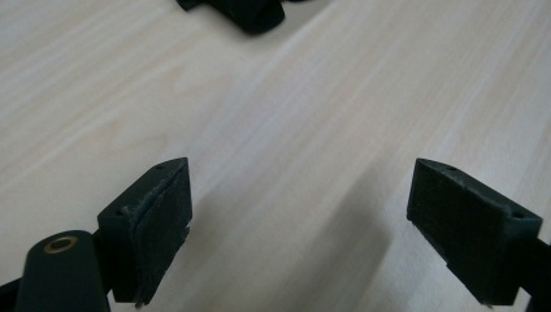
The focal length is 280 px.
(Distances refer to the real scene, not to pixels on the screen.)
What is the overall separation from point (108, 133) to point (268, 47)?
0.276 feet

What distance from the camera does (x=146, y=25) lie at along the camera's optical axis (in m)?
0.143

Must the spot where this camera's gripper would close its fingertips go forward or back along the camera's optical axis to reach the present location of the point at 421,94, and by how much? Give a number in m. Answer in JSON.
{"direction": "forward", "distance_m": 0.023}

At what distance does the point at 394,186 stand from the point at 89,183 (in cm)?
12.5

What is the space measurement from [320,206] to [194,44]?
9.9cm

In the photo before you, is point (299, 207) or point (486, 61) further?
point (486, 61)

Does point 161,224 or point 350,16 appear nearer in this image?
point 161,224

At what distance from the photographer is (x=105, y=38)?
13.9 centimetres

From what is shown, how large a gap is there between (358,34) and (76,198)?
15.1 centimetres

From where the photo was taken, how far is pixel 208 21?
146 mm

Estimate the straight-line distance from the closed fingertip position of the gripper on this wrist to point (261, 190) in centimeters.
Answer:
1.7

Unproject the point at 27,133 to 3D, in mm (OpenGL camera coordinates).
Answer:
(-105, 10, -119)

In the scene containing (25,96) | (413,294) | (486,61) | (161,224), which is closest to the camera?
(161,224)

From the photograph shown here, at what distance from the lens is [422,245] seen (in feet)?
0.363

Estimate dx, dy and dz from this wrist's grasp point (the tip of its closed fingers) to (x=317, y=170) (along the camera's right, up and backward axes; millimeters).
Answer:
(8, 1, -6)

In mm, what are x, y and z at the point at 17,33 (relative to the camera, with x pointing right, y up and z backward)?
(-126, 60, -137)

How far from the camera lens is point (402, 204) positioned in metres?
0.116

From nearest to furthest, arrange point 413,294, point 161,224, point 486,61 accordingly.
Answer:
point 161,224, point 413,294, point 486,61

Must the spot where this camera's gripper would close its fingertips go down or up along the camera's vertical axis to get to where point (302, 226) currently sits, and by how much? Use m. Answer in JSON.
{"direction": "down", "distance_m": 0.020}

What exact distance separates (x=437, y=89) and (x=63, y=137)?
6.80 inches

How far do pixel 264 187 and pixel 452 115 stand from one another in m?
0.096

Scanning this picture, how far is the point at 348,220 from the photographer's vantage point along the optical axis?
0.113m

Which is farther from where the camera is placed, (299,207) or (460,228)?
(299,207)

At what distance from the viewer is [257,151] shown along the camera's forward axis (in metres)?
0.121

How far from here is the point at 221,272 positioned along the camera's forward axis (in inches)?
4.07

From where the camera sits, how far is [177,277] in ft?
0.334

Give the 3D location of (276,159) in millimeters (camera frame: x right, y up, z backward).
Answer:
(0, -1, -120)
